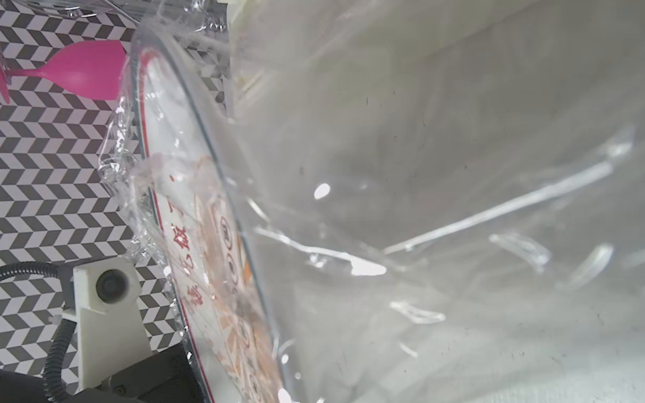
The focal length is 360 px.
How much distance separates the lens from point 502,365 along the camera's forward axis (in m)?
0.19

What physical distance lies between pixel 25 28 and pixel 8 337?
1.649 ft

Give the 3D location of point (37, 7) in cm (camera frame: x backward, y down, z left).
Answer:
(-62.1, -31.7, 50.4)

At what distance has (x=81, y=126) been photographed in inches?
24.92

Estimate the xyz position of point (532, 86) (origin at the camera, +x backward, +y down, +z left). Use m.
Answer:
(-0.178, -0.047, -0.094)

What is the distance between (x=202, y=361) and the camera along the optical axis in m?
0.19

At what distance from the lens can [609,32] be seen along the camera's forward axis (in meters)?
0.15

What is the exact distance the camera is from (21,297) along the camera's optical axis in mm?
555

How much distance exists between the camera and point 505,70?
189mm

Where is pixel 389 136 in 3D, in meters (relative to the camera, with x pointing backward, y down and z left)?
(-0.254, -0.039, -0.044)

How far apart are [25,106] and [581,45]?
756mm

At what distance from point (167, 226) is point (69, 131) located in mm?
601

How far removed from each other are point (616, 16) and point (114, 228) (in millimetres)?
722

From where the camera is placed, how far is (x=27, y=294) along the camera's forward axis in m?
0.56

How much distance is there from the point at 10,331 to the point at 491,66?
2.475 feet

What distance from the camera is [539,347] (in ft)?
0.58

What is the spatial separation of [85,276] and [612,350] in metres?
0.29

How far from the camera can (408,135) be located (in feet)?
0.79
